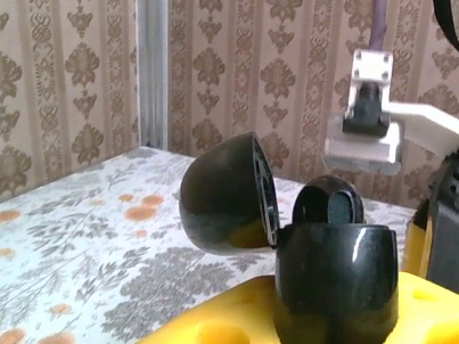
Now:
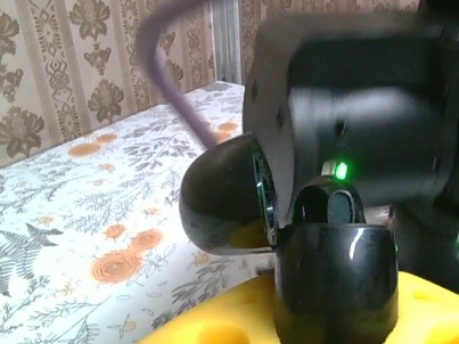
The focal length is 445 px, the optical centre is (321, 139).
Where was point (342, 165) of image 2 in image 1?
hidden
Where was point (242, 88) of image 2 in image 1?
[168, 154]
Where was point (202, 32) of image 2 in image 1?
[126, 94]
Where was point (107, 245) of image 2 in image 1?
out of view
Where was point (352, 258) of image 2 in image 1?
moved
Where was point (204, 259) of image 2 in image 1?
out of view
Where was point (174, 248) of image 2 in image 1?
out of view
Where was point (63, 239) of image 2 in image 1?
out of view
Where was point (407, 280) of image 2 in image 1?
on the gripper
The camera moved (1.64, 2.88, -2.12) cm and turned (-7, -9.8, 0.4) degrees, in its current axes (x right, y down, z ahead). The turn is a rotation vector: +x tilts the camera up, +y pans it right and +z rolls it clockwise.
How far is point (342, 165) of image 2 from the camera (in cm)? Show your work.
In image 1: hidden, so can't triangulate
Depth by eye ≈ 13.5 cm
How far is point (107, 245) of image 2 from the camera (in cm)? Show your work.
In image 1: out of view, so can't triangulate
Depth by eye ≈ 43.3 cm
